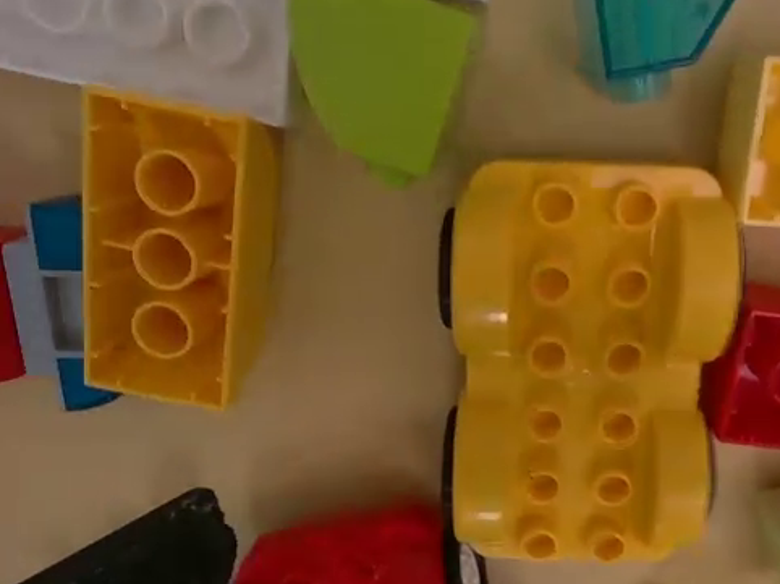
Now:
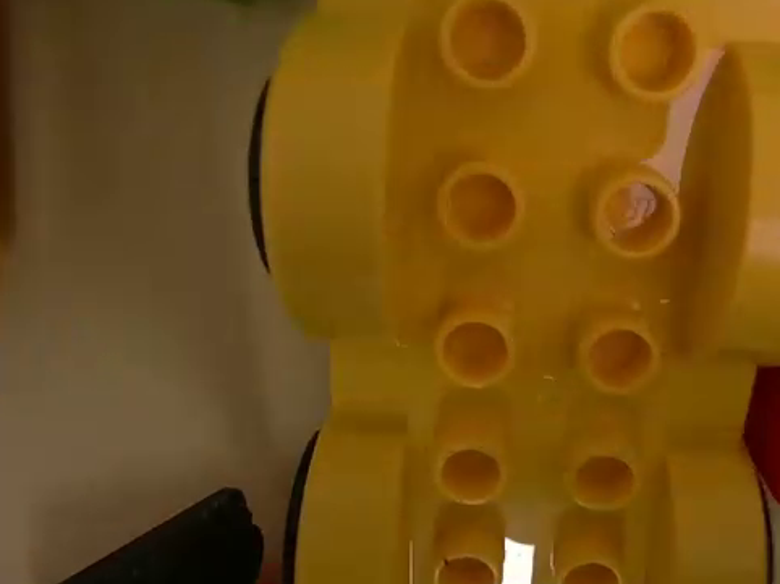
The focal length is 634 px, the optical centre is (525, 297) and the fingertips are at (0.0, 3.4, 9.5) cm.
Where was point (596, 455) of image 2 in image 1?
[614, 413]
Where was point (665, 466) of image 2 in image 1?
[652, 419]
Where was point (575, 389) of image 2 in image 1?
[601, 377]
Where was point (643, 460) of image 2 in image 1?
[639, 416]
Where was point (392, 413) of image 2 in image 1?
[500, 394]
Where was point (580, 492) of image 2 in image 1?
[605, 435]
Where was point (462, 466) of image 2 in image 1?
[541, 421]
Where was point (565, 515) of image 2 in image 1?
[598, 449]
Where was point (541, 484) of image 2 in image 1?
[583, 432]
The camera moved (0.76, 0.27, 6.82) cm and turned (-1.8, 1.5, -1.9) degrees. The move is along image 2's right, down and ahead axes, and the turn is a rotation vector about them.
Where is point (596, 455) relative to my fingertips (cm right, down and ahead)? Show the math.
In image 1: (614, 413)
Lens distortion: small
Without the rotation = (614, 413) rotated by (1.8, -1.5, 1.9) degrees = (593, 395)
Shift in y = 395 - 455 = -60 px
Pixels from centre = 395 - 297 = 98 px
Depth = (focal length * move down - pixels from centre * move ahead) / shift = (634 * 0.27 - 98 * 6.82) / (-60) = (171.18 - 668.36) / (-60) = -497.18 / (-60) = 8.3 cm
Right of the camera = (x - centre x) * depth / focal length = (596 - 525) * 8.3 / 634 = 0.9 cm
Down from the camera = (y - centre y) * depth / focal length = (455 - 297) * 8.3 / 634 = 2.1 cm
Offset = (right, down, depth) - fingertips = (0.9, 2.1, 8.3) - (0.0, 3.4, 9.5) = (0.9, -1.3, -1.2) cm
Between the fingers? maybe
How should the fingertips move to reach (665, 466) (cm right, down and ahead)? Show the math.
In image 1: (652, 419)
Lens distortion: small
Without the rotation = (652, 419) rotated by (1.8, -1.5, 1.9) degrees = (630, 402)
Shift in y = 402 - 466 = -64 px
Pixels from centre = 402 - 297 = 105 px
Depth = (focal length * move down - pixels from centre * move ahead) / shift = (634 * 0.27 - 105 * 6.82) / (-64) = (171.18 - 716.1) / (-64) = -544.92 / (-64) = 8.5 cm
Right of the camera = (x - centre x) * depth / focal length = (665 - 525) * 8.5 / 634 = 1.9 cm
Down from the camera = (y - centre y) * depth / focal length = (466 - 297) * 8.5 / 634 = 2.3 cm
Offset = (right, down, depth) - fingertips = (1.9, 2.3, 8.5) - (0.0, 3.4, 9.5) = (1.9, -1.1, -1.0) cm
Between the fingers? maybe
